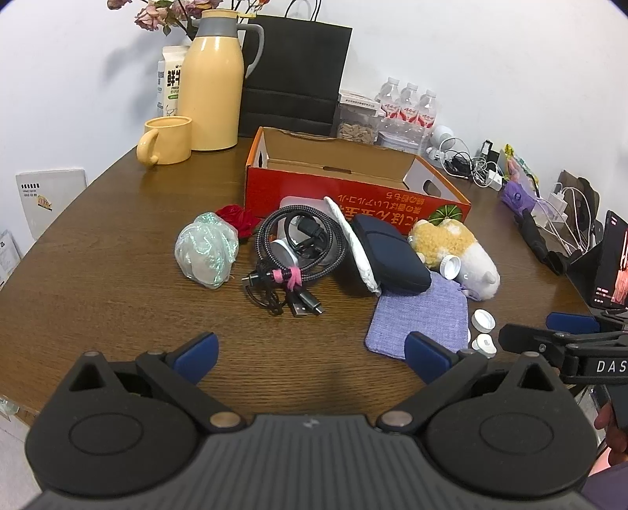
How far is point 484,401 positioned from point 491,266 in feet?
1.017

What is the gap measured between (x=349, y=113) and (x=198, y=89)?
0.369 meters

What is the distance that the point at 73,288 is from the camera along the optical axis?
22.6cm

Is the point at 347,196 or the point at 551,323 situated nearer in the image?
the point at 551,323

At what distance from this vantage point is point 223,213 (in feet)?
1.040

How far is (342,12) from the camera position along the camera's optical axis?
576mm

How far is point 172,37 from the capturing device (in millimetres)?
565

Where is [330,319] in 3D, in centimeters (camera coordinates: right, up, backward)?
(1.7, -5.3, -26.7)

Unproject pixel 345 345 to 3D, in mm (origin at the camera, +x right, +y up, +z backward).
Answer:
(29, -72, -247)

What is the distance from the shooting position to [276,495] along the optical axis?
0.123ft

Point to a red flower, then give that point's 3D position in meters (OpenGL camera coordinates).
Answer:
(235, 216), at (-0.084, 0.050, -0.311)

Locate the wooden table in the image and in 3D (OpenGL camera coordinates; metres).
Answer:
(98, 251), at (-0.248, 0.013, -0.274)

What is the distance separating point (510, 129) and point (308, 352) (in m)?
1.068

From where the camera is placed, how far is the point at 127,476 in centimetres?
3.5

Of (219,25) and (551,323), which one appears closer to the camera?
(551,323)

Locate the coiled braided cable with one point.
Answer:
(298, 244)

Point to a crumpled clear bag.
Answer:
(206, 251)

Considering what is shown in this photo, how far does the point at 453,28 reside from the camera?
23.23 inches

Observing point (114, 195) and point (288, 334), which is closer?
point (288, 334)

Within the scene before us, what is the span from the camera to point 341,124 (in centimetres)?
68.2

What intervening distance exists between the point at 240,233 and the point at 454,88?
83.9 centimetres
